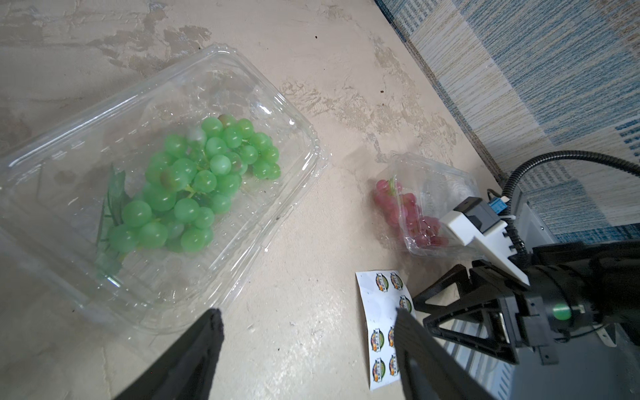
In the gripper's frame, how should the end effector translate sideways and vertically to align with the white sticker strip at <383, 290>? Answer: 95 mm to the right, then 147 mm down.
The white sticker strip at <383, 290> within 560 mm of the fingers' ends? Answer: Yes.
